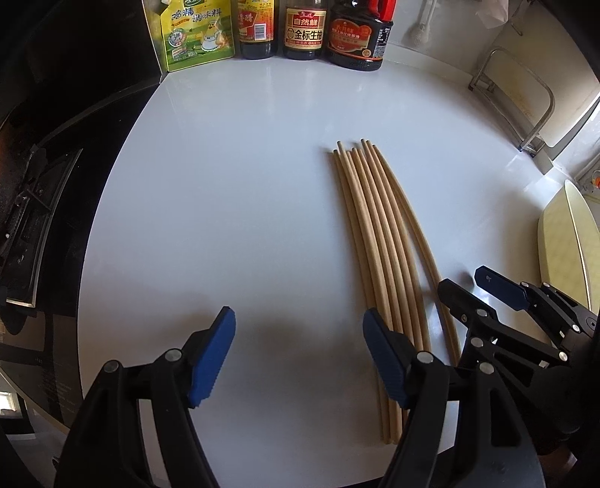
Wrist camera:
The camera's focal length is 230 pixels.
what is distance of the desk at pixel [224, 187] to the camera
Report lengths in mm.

Around 175 millimetres

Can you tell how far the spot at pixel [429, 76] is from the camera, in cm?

Around 31.7 centimetres

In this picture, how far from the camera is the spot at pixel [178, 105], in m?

Around 0.222 metres

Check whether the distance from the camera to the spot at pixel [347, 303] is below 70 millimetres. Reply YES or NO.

NO

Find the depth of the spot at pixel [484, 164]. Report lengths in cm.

Around 22.0 centimetres

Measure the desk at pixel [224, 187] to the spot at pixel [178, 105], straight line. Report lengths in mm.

Around 172 millimetres

